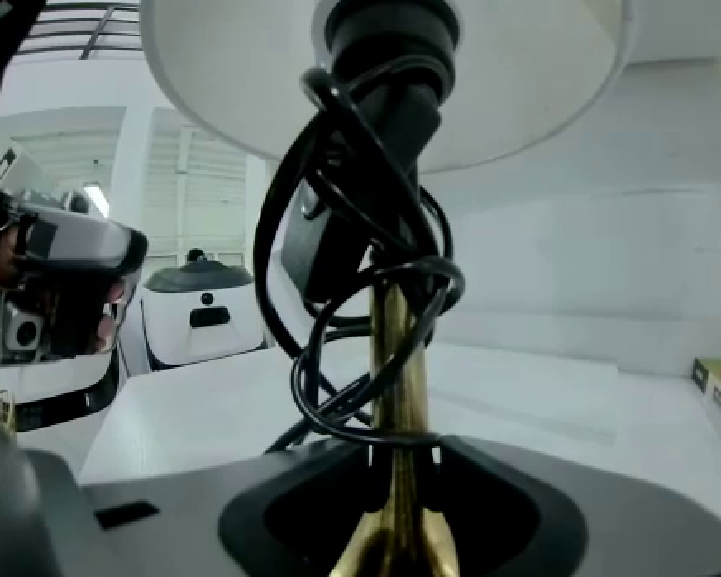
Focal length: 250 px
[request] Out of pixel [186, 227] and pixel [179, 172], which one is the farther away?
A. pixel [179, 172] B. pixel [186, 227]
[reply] B
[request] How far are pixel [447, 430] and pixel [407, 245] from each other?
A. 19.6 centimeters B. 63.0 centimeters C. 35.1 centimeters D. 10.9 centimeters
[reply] A
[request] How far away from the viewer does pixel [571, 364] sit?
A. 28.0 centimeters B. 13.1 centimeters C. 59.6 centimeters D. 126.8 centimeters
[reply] A
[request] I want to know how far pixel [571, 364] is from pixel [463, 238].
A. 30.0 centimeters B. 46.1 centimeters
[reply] A
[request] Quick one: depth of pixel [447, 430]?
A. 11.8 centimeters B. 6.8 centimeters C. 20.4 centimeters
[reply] C
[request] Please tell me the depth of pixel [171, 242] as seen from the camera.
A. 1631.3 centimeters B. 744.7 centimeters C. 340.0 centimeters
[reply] C
